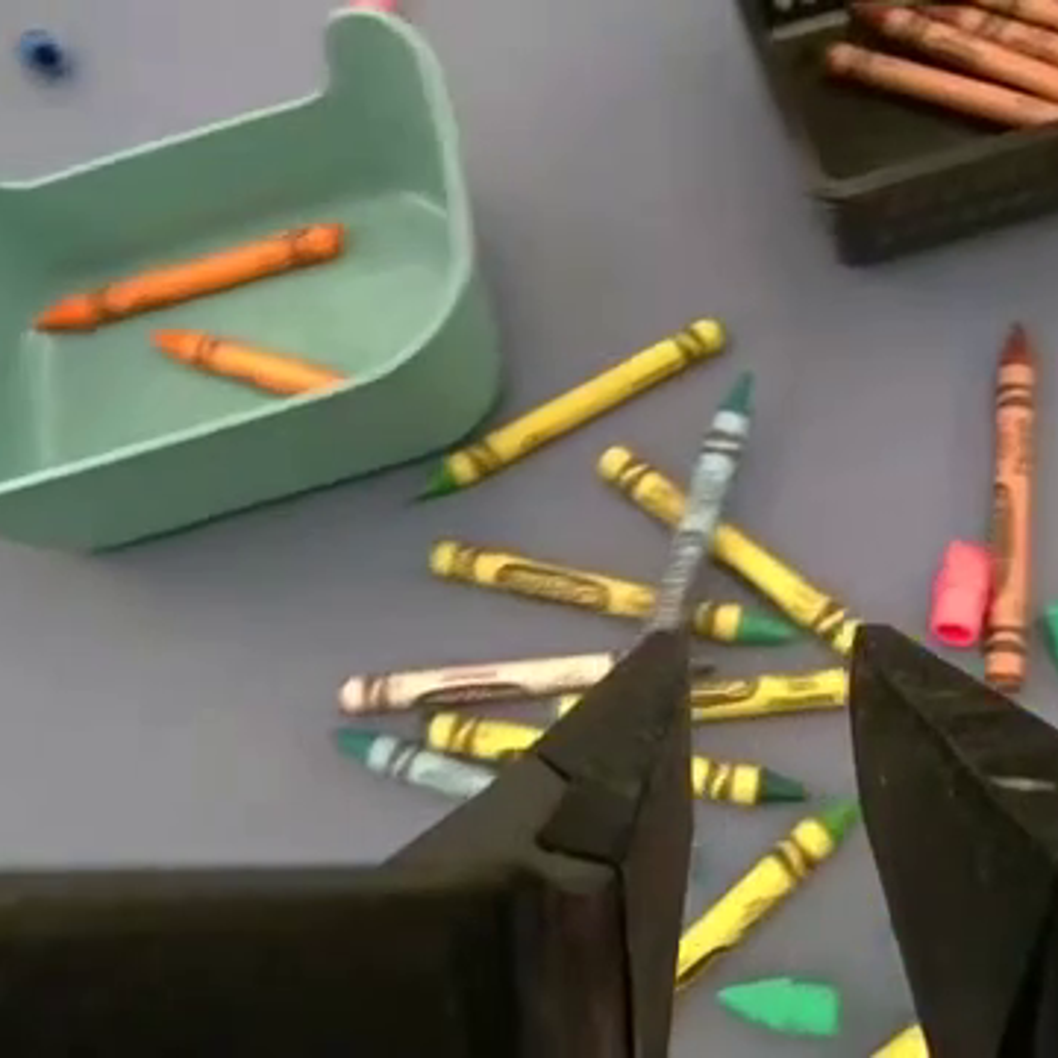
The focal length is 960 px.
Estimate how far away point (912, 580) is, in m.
0.228
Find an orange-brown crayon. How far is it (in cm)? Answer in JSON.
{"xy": [304, 248], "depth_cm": 26.8}
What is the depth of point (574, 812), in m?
0.066
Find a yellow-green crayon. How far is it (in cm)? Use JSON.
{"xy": [474, 736], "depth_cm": 22.1}
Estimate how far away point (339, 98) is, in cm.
24.7
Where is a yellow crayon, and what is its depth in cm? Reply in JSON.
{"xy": [695, 342], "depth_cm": 24.6}
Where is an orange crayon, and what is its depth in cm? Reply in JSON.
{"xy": [263, 368], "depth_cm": 25.7}
